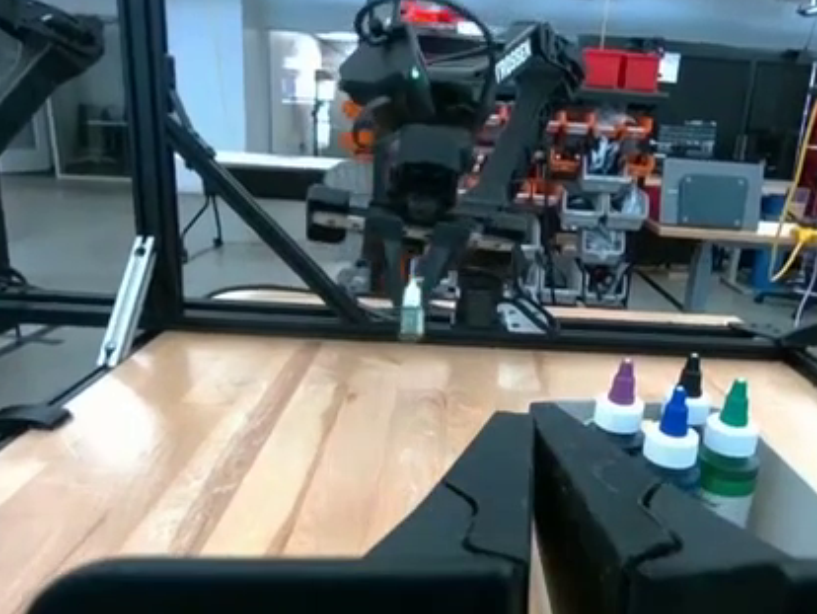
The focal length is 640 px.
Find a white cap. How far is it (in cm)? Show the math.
Pixel: (671, 451)
Opposite edges: (644, 445), (699, 445)
Size in the image = 699 - 644 = 55 px
Actual size ≈ 2.8 cm
Depth = focal length * actual size / size in the image = 640 * 2.8 / 55 = 32.6 cm
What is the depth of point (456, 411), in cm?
56.9
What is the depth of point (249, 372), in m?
0.62
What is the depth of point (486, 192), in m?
0.70
